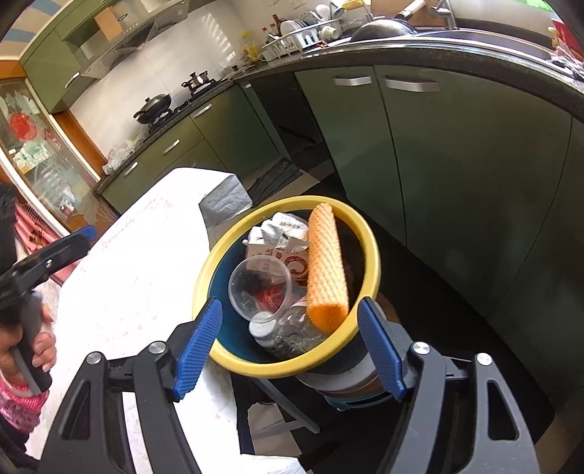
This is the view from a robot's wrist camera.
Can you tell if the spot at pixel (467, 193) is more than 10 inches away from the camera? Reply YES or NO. YES
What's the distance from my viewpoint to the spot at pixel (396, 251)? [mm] 855 millimeters
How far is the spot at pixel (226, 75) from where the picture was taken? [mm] 1427 millimeters
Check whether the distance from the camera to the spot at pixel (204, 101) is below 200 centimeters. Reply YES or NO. YES
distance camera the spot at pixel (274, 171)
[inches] 68.8 inches
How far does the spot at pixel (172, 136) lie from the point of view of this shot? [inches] 52.4 inches
